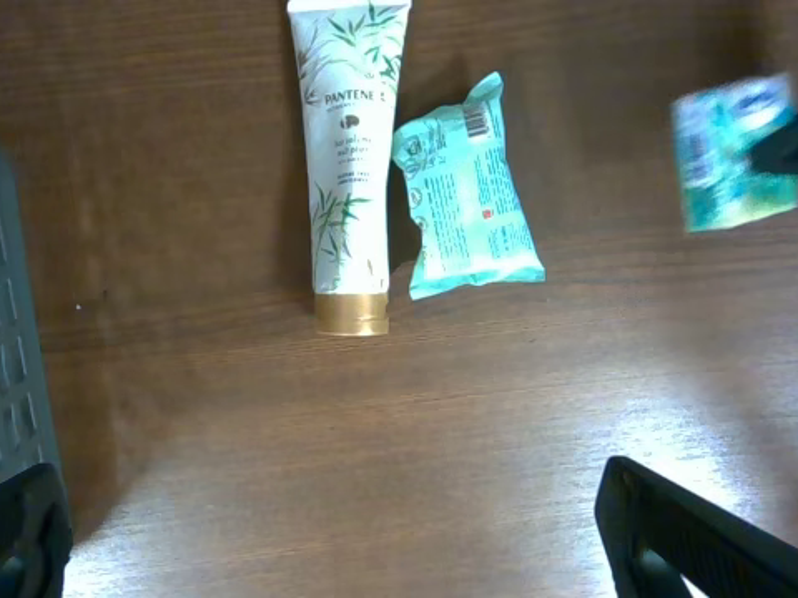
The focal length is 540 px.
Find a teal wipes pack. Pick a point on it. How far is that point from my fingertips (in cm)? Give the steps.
Where the fingertips would meet: at (331, 490), depth ≈ 9.5 cm
Teal wipes pack: at (479, 251), depth ≈ 33.5 cm
Forward = object depth − fingertip depth = 33.5 − 9.5 = 24.0 cm
Right of the fingertips ≈ 9.0 cm
Down from the fingertips ≈ -6.4 cm
Total distance = √(forward² + right² + down²) = √(24.0² + 9.0² + (-6.4)²) = 26.4 cm
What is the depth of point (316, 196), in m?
0.34
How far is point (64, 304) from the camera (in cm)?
37.9
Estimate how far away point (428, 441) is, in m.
0.40
